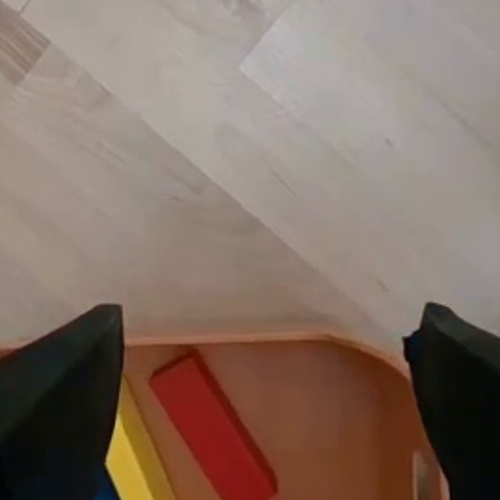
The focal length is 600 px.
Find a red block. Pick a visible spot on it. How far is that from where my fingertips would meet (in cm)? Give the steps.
Where the fingertips would meet: at (273, 324), depth ≈ 10.9 cm
Red block: at (218, 439), depth ≈ 27.9 cm
Forward = object depth − fingertip depth = 27.9 − 10.9 = 17.0 cm
Right of the fingertips ≈ -0.9 cm
Down from the fingertips ≈ 8.3 cm
Distance = √(forward² + right² + down²) = √(17.0² + (-0.9)² + 8.3²) = 18.9 cm
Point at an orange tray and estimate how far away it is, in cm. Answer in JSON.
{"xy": [320, 394], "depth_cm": 28.6}
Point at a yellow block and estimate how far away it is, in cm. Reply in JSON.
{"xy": [134, 465], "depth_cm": 27.0}
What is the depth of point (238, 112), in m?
0.281
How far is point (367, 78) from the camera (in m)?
0.273
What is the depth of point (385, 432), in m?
0.278
